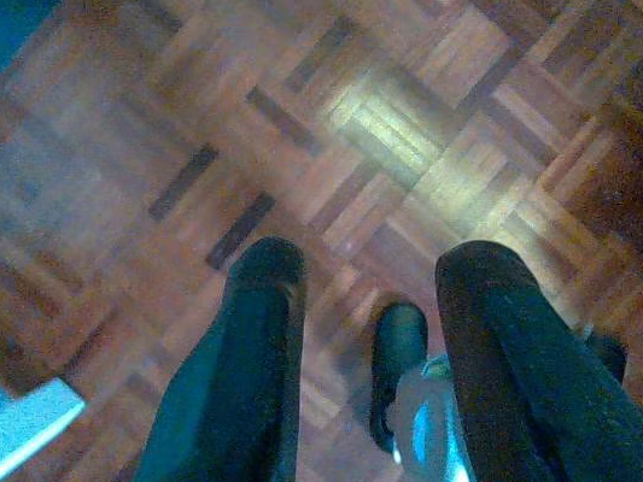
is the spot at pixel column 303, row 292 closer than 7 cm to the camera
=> No
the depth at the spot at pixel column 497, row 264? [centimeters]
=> 8.0 cm
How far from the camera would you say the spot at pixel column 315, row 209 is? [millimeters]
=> 642 mm
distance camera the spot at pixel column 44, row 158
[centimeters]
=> 64.2 cm
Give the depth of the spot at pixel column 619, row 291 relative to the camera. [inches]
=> 25.2 in
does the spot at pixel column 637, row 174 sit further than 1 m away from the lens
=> No
